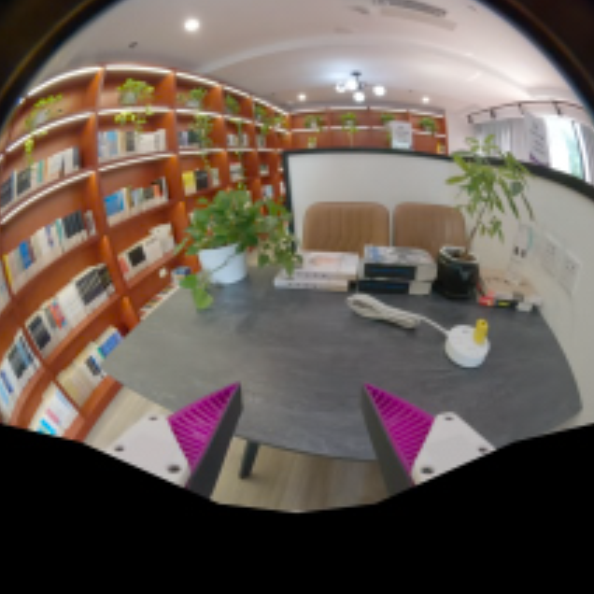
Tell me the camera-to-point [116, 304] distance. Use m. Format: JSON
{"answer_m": 1.46}

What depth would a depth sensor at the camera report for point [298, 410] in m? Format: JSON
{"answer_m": 0.36}

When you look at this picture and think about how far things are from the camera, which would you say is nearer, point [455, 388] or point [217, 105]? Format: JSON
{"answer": "point [455, 388]"}

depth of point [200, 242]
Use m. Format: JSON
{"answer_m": 0.67}

